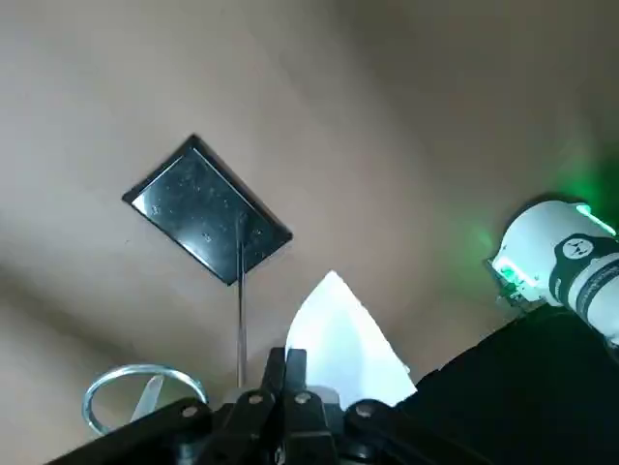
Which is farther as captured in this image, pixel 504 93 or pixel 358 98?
pixel 504 93

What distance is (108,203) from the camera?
1.660 ft

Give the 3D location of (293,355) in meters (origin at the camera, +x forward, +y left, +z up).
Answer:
(0.137, 0.006, -0.044)

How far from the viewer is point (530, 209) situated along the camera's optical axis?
62.2cm

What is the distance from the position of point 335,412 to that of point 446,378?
0.79 meters

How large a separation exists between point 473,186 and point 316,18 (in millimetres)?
352

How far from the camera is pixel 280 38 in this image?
445 millimetres

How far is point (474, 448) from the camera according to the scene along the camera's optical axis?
0.68 meters

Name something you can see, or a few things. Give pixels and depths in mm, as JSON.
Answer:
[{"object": "filter paper", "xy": [343, 339], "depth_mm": 161}]

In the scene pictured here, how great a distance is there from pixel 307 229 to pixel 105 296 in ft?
1.08

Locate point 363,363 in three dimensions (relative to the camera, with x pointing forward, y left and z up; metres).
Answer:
(0.160, -0.022, -0.055)

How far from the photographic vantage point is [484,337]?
80.2 cm

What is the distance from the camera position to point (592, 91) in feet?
1.83

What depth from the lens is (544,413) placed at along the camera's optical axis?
0.64 m

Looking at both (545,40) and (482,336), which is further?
(482,336)

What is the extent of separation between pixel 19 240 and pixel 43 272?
5.6 cm

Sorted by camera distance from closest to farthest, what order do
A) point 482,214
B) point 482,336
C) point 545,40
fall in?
point 545,40 → point 482,214 → point 482,336

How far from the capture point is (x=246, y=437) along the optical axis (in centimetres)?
8.8
